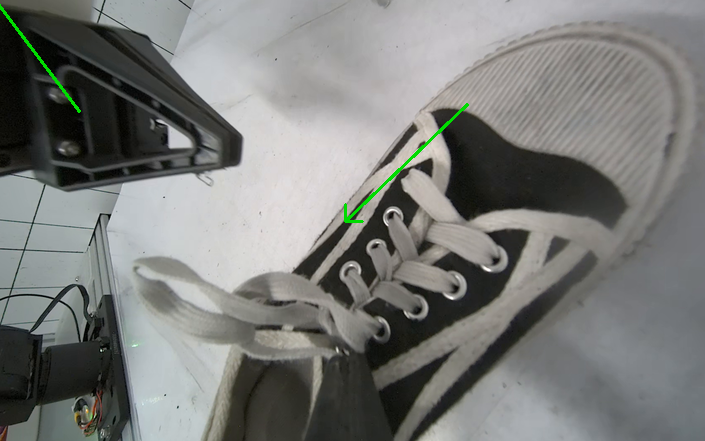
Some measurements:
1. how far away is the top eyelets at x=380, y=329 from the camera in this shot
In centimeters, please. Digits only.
9.5
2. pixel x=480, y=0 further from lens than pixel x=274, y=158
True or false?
false
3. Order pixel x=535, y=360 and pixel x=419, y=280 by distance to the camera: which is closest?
pixel x=419, y=280
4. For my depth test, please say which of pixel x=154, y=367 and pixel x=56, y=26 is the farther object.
pixel x=154, y=367
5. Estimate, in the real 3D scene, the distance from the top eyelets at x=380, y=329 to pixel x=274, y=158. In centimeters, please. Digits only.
18.7
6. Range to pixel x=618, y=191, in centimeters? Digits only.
7.7
